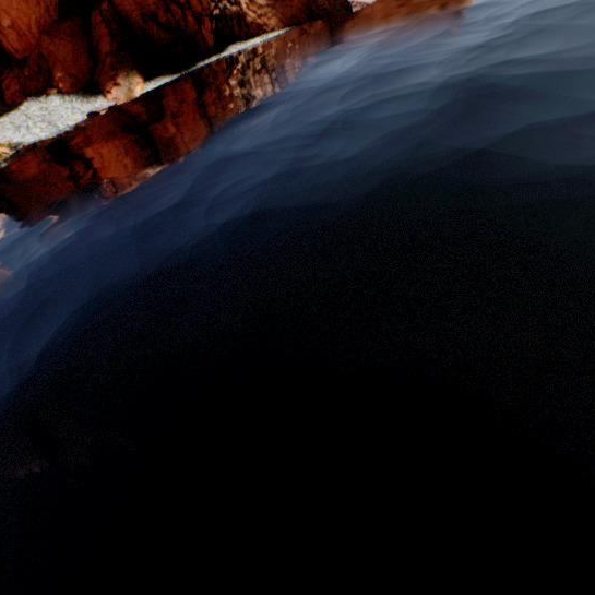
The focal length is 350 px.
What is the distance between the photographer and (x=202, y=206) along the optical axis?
1400cm

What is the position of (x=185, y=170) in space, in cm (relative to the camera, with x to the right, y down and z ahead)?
(-555, -618, 1722)

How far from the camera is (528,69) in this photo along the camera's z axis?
1508 centimetres

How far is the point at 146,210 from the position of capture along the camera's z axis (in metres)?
15.1

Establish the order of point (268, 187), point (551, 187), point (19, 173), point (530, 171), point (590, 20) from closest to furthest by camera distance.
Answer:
point (551, 187), point (530, 171), point (268, 187), point (590, 20), point (19, 173)

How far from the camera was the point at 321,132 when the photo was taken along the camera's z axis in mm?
16143

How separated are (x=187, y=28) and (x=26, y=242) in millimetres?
31993

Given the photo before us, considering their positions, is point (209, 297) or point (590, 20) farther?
point (590, 20)

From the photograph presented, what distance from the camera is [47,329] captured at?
422 inches

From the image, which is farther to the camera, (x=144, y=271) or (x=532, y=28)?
(x=532, y=28)

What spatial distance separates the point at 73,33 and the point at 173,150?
30027mm

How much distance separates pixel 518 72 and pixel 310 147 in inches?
351

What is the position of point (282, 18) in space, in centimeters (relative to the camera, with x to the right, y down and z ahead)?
(-169, -2875, 3741)

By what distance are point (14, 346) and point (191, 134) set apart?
15613 mm

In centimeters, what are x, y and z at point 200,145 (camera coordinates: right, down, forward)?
(-534, -824, 1924)

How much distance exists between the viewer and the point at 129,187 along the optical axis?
17603 millimetres

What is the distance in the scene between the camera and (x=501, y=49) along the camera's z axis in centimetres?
1742

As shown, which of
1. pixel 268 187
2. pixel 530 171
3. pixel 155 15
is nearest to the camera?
pixel 530 171

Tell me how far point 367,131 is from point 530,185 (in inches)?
285

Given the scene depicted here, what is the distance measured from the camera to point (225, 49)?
122ft

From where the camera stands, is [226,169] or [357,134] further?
[226,169]

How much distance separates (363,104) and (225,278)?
12237 mm

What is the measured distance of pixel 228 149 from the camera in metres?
17.7
